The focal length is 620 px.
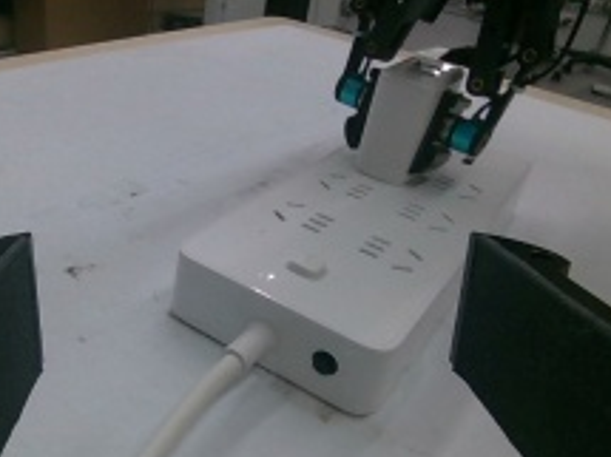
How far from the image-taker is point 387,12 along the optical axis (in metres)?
0.31

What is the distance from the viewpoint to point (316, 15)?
2.72 m

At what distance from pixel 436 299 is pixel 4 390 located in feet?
0.58

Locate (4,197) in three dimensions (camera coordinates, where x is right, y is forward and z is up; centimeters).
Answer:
(-14.9, 28.8, 1.6)

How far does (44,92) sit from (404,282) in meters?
0.31

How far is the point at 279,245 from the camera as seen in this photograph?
9.42 inches

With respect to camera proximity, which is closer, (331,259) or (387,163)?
(331,259)

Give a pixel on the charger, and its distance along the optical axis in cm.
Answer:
[404, 120], 29.6 cm

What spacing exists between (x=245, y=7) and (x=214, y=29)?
5.713 feet

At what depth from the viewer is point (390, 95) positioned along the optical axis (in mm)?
295

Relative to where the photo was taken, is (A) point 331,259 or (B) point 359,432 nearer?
(B) point 359,432

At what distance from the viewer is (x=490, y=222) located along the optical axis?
0.965 feet

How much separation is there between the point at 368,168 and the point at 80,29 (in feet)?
8.21

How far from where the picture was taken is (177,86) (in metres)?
0.47

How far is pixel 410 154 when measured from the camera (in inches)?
11.85

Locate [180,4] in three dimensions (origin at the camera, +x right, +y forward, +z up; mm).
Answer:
(-595, 2916, 1060)

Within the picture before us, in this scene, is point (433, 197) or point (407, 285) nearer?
point (407, 285)

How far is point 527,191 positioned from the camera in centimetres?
41.5
